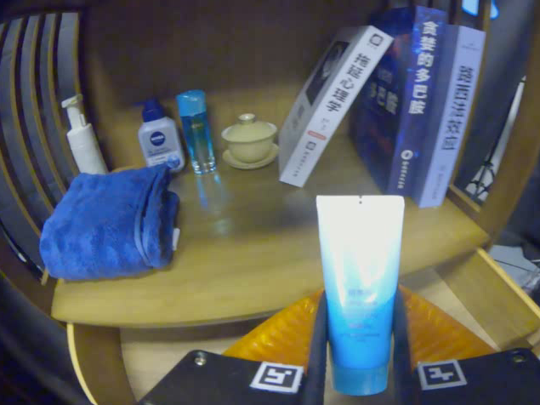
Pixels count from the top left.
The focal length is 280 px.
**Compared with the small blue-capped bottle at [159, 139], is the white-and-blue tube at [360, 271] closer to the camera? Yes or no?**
Yes.

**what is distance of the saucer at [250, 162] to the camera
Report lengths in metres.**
Approximately 0.422 metres.

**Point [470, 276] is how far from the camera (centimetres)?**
Approximately 27.1 centimetres.

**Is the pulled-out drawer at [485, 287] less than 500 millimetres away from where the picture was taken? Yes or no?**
Yes.

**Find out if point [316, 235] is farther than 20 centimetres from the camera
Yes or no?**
Yes.

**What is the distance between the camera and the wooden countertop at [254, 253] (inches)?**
Approximately 11.5 inches.

